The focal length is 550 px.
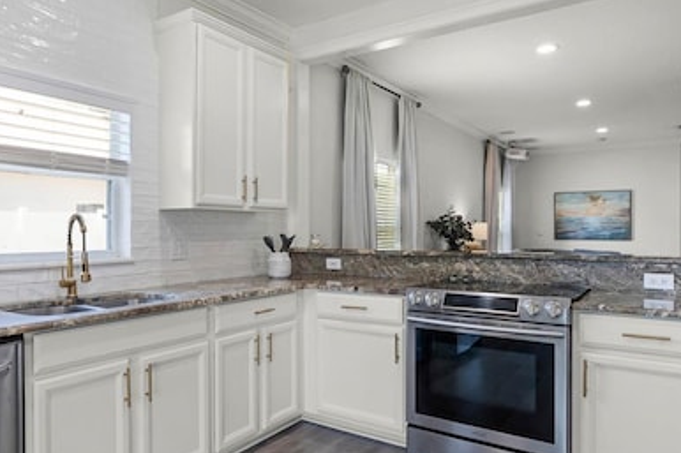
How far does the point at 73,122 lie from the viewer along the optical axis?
2635mm

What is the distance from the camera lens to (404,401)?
304cm

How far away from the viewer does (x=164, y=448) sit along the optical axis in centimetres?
234

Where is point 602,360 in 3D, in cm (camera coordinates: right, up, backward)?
(113, -59, -255)

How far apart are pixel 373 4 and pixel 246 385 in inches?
102

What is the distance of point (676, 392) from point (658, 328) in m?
0.26

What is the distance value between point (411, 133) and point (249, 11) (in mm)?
2781

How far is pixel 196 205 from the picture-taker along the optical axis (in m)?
3.02

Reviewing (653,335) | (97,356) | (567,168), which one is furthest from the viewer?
(567,168)

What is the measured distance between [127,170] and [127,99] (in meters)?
0.39

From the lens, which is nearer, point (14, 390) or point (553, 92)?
point (14, 390)

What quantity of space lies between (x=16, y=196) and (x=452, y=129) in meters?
6.40

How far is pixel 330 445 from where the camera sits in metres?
3.08

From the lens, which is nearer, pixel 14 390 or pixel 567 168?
pixel 14 390

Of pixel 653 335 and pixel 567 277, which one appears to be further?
pixel 567 277

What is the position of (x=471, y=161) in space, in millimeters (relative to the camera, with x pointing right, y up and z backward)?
(1957, 999, -8686)

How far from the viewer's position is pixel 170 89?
10.1 feet

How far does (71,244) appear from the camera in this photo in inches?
96.8

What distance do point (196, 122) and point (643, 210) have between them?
928 cm

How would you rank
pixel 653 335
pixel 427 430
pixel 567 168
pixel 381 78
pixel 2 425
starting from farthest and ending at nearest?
pixel 567 168, pixel 381 78, pixel 427 430, pixel 653 335, pixel 2 425

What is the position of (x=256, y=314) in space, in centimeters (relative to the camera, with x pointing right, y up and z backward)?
(-47, -48, -295)

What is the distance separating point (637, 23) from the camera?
14.7 ft

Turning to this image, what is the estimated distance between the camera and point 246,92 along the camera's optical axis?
131 inches
